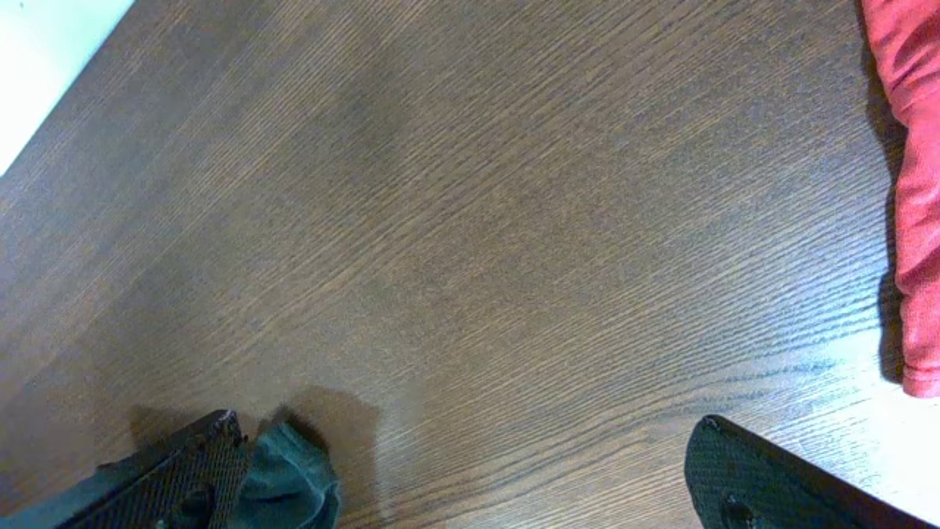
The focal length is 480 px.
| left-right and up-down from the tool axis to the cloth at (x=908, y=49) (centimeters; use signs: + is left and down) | (-18, -7) |
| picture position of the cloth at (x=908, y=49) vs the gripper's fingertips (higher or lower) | higher |
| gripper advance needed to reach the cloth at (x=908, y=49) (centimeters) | 15 |
